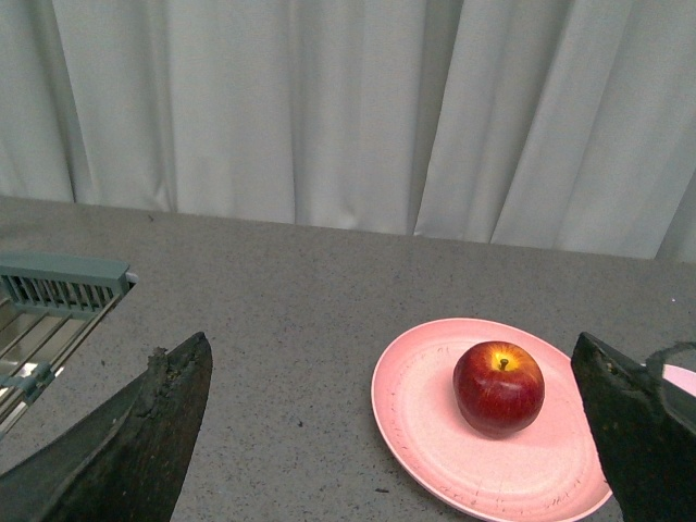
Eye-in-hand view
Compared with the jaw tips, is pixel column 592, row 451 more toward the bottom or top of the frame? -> bottom
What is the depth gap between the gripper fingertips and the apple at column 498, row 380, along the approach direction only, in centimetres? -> 19.2 centimetres
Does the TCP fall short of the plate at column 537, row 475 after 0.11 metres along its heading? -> yes
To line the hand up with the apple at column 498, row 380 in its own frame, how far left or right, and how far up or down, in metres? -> right 0.119 metres, down 0.200 metres
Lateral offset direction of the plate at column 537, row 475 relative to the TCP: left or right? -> right
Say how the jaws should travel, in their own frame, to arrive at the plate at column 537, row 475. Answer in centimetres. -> right 15.5 centimetres, down 27.5 centimetres, forward 15.3 centimetres
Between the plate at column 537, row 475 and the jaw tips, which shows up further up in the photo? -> the jaw tips
